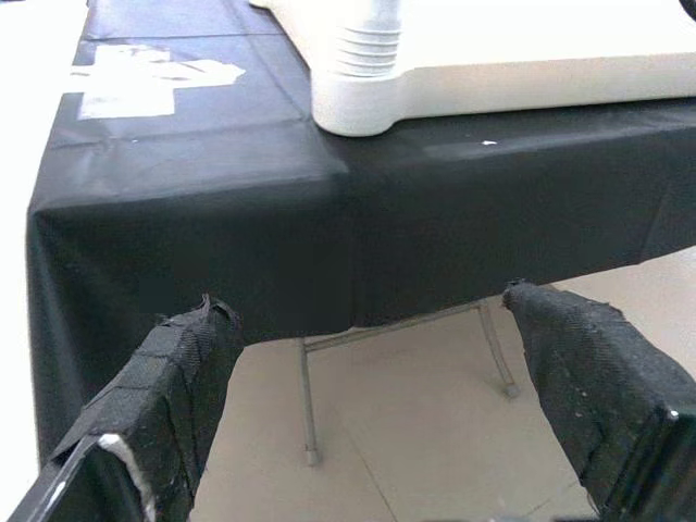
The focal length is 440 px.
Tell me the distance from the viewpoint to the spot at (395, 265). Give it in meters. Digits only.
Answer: 0.314
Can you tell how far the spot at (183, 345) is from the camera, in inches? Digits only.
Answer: 3.0
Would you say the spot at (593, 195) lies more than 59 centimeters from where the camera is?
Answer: No.
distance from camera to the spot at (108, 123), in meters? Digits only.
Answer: 0.296
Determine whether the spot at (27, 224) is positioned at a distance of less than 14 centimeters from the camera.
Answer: No.
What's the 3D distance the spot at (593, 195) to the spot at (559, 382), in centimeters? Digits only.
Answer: 30.7
